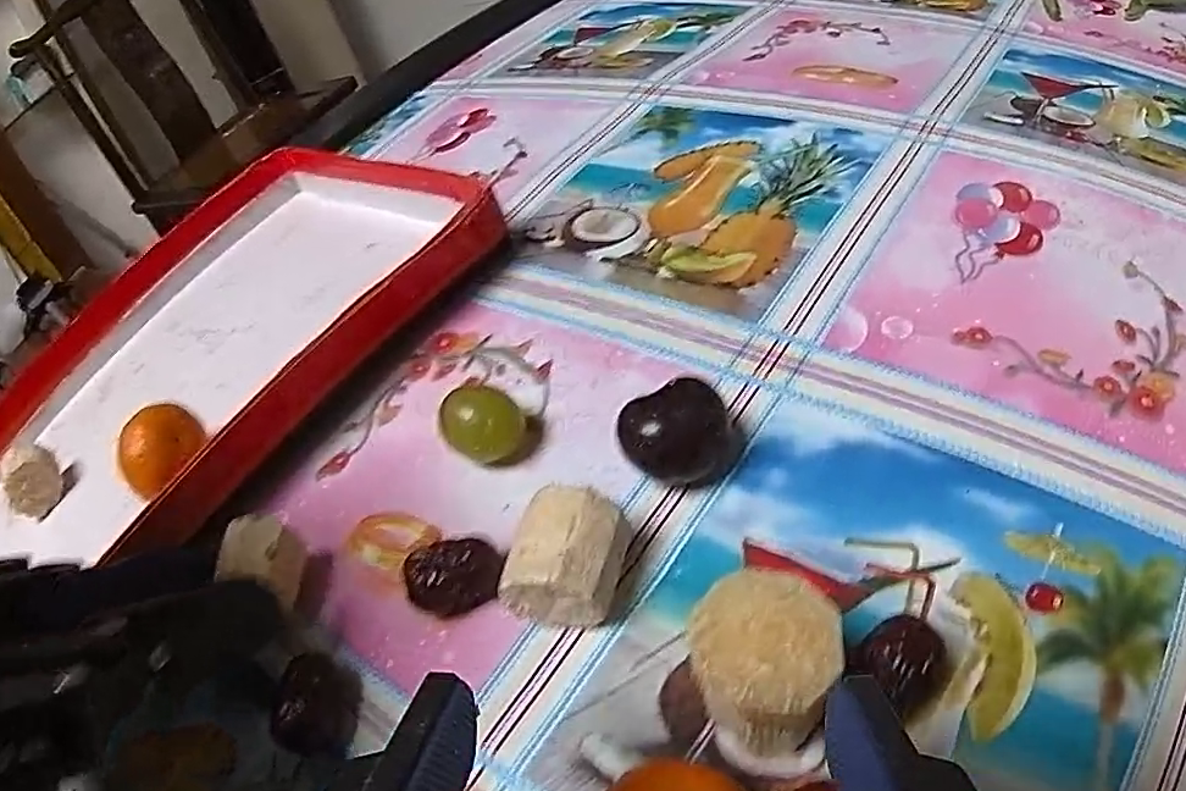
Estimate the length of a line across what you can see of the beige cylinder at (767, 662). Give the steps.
True size ≈ 3.0 cm
Edges: (686, 662), (843, 662)
Apparent size = 843 - 686 = 157 px
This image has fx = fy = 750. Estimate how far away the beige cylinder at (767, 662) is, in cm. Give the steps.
Distance = focal length · true size / apparent size = 750 · 3.0 / 157 = 14.3 cm
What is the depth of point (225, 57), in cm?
141.9
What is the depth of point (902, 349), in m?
0.217
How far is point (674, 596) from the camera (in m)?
0.187
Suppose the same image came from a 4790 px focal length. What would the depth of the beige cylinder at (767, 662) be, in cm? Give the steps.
Distance = focal length · true size / apparent size = 4790 · 3.0 / 157 = 91.5 cm
